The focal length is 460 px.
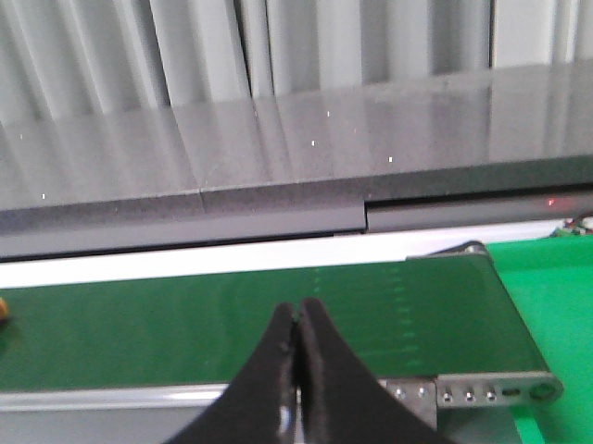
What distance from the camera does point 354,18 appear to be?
107.9cm

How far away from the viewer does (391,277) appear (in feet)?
1.403

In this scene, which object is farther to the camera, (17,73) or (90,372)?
(17,73)

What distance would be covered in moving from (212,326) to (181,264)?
256 millimetres

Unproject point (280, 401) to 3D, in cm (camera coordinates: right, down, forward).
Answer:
(-0.2, 3.0, 7.1)

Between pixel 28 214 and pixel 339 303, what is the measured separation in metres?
0.496

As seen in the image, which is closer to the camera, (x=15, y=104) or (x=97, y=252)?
(x=97, y=252)

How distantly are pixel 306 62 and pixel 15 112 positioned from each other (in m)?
0.821

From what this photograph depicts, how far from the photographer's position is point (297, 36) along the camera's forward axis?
1.140 metres

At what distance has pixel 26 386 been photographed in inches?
14.42

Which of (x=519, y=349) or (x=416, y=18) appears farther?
(x=416, y=18)

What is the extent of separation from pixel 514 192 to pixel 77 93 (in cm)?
113.3

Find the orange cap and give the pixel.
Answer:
(5, 310)

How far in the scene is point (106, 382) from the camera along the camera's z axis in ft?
1.178

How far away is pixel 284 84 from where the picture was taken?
118.3cm

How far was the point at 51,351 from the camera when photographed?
1.316 feet

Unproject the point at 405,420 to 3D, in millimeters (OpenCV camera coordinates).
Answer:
(16, 30, 65)

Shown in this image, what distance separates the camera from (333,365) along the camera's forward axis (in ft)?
0.268
